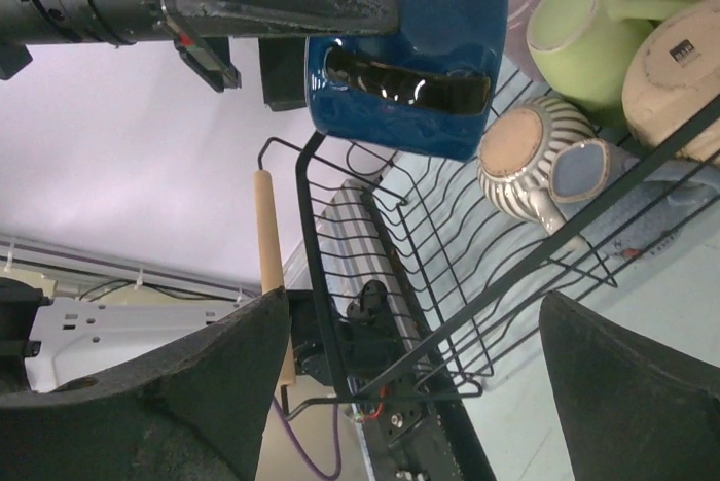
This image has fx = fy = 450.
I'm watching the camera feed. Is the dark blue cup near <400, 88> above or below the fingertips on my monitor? The dark blue cup near <400, 88> appears above the fingertips in the photo.
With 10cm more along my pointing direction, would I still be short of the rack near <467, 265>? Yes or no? Yes
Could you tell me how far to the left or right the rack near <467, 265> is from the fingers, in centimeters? My estimate is 5.6cm to the right.
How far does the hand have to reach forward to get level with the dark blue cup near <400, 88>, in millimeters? 77mm more.
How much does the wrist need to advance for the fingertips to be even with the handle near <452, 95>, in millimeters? Roughly 74mm ahead of the tips.
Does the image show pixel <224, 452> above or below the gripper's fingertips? In the image, pixel <224, 452> is below the gripper's fingertips.
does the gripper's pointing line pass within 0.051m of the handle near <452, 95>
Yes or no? Yes
